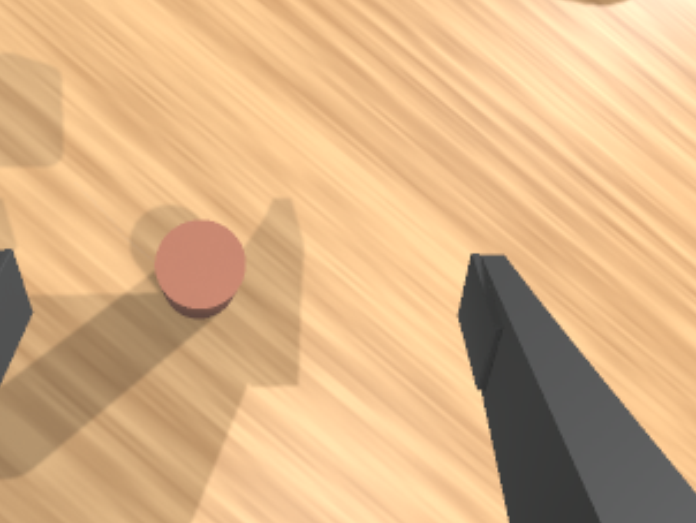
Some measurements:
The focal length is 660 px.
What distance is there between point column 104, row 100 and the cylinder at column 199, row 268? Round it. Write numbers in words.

nine centimetres

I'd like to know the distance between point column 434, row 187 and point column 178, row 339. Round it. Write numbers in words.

eleven centimetres

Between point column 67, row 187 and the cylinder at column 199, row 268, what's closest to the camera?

the cylinder at column 199, row 268

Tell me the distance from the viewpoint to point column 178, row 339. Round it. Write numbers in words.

twenty-three centimetres

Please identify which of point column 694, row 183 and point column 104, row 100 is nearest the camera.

point column 104, row 100

